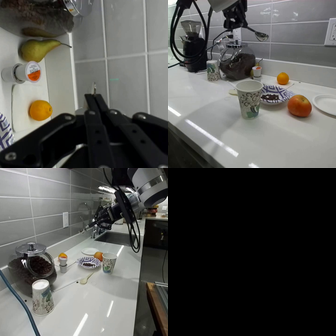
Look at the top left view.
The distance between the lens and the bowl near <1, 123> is 14.3 in.
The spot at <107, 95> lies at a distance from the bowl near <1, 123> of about 12.1 in.
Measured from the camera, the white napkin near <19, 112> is 17.4 in away.
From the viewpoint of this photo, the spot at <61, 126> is 4.2 in away.
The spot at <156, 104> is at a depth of 19.3 in.
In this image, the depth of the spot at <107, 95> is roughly 20.9 in.
